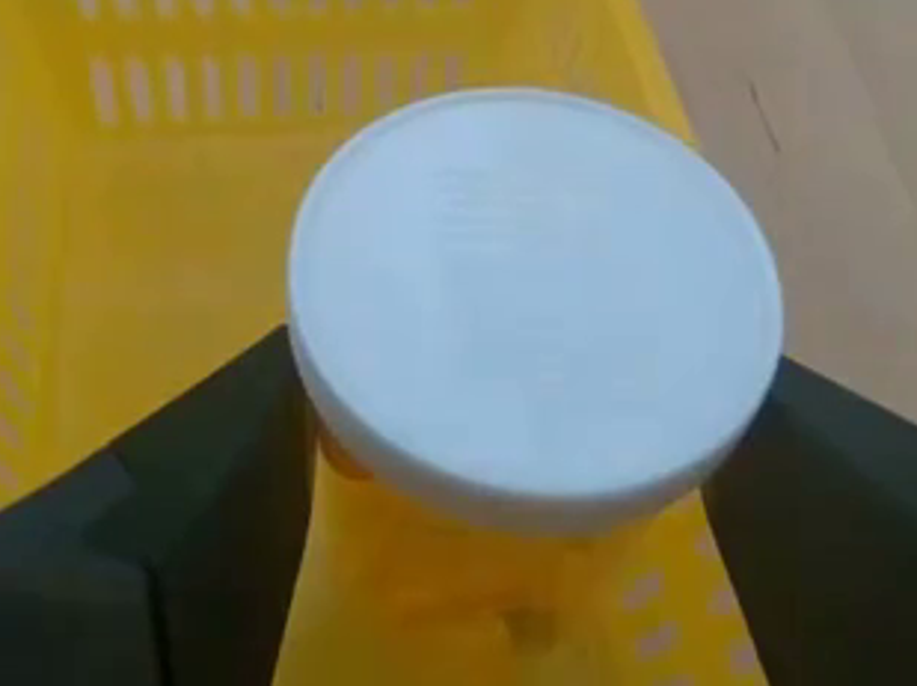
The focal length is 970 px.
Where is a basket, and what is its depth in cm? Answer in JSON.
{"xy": [167, 25], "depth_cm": 17.9}
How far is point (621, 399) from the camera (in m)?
0.078
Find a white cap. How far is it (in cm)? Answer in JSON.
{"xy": [535, 301], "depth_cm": 8.3}
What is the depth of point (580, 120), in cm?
9.6
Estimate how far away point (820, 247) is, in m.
0.198
